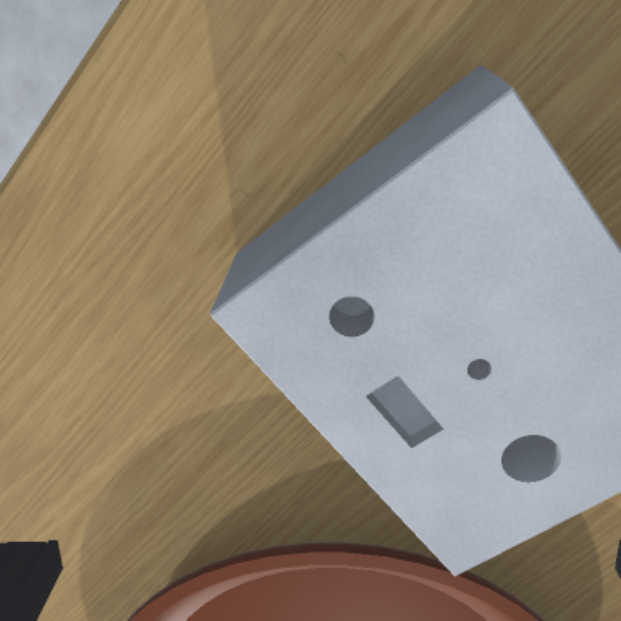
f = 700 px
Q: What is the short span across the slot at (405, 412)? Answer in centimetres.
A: 1
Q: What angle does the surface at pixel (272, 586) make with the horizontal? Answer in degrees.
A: 0
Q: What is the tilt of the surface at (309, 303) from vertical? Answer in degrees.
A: 90
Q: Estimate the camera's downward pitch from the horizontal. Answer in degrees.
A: 64
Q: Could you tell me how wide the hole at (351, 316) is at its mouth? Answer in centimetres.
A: 1
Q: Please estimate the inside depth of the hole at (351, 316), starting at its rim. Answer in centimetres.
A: 1
